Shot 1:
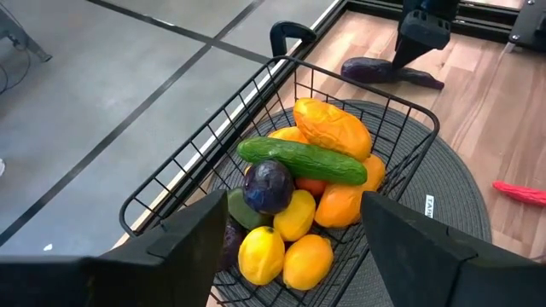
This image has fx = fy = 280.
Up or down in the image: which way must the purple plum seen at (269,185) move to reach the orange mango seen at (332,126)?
up
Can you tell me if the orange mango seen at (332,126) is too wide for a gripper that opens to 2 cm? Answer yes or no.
yes
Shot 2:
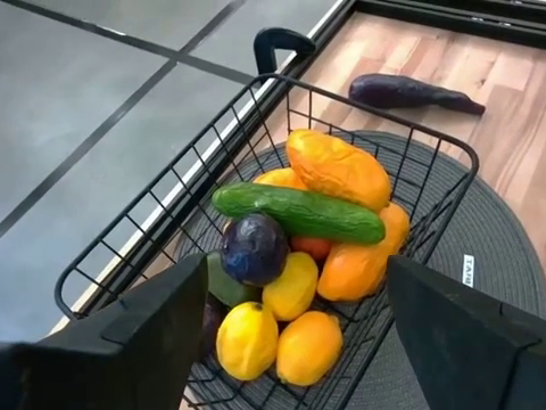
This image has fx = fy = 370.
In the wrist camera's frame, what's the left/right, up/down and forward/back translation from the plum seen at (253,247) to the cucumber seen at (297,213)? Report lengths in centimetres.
right: 3.8 cm, up: 2.8 cm, forward: 2.7 cm
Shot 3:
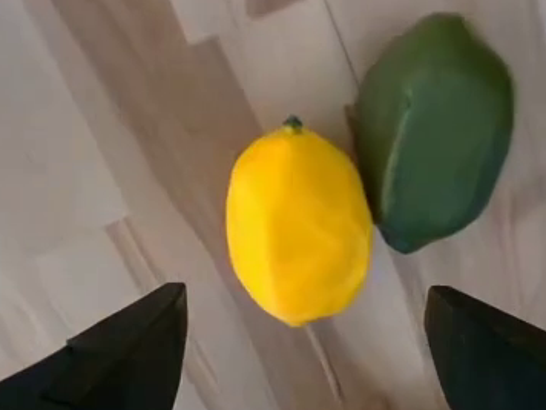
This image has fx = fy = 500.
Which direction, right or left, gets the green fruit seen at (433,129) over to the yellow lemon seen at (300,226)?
left
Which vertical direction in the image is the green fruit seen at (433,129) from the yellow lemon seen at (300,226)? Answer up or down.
up
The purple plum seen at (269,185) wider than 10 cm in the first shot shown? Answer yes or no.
no
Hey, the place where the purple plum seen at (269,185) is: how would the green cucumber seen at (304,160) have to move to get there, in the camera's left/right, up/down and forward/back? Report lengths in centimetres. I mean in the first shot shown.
left: 4.1 cm, down: 2.7 cm, back: 2.7 cm
